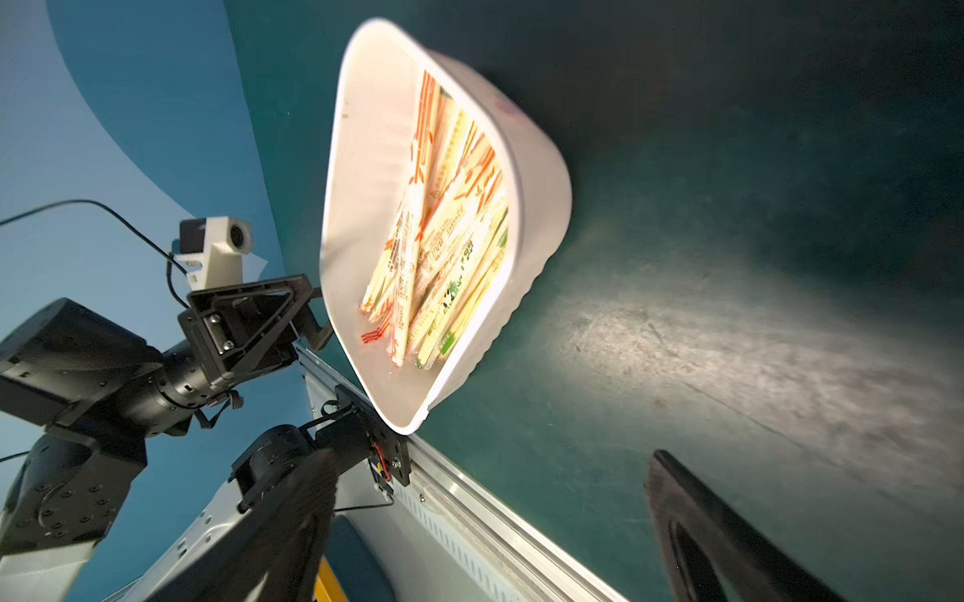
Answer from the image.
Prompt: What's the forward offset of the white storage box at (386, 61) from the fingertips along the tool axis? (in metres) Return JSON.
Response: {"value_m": 0.20}

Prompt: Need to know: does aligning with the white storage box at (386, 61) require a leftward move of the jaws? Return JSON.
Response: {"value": true}

